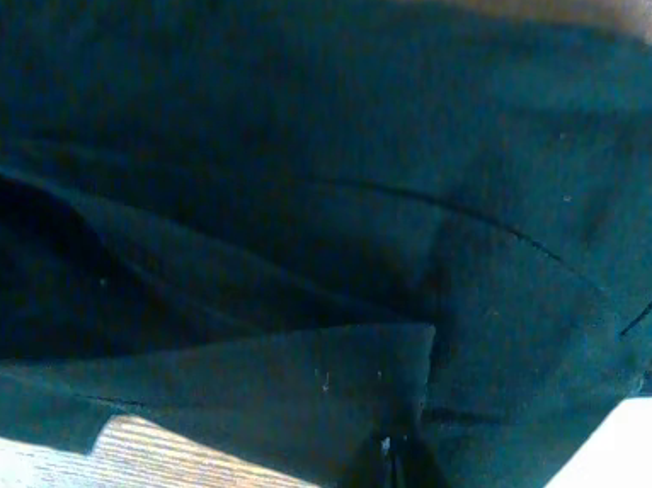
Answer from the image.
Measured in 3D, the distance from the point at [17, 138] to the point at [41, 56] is 2.4 cm.
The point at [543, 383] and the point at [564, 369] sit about 0.7 cm from each other.
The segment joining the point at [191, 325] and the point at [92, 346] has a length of 3.0 cm.
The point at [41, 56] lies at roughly 16.4 cm from the camera.
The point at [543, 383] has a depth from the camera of 15.4 cm.
